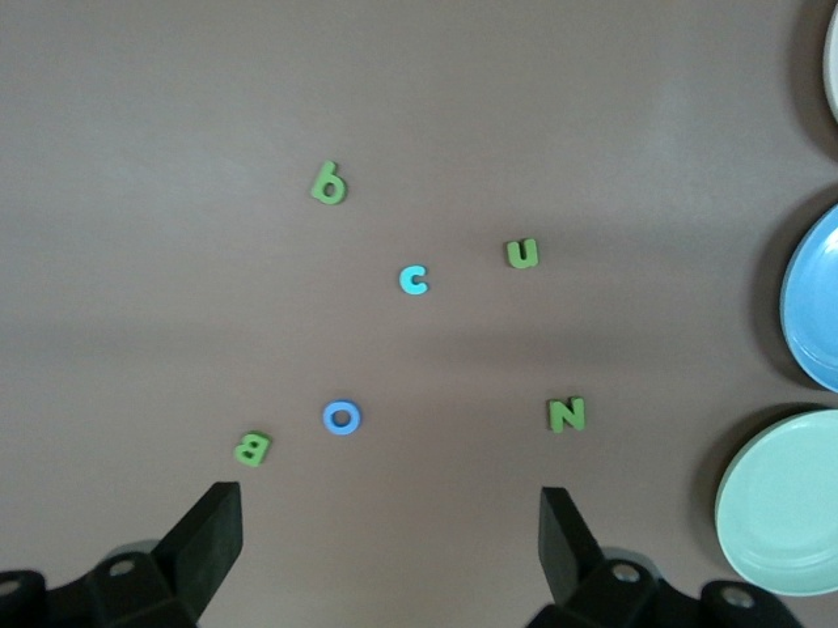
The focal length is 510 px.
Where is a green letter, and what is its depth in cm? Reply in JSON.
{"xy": [330, 189], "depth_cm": 42.4}
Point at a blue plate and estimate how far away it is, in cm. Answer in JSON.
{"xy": [809, 287], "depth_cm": 45.2}
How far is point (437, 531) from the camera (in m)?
0.500
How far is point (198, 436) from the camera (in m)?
0.469
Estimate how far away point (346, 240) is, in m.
0.435
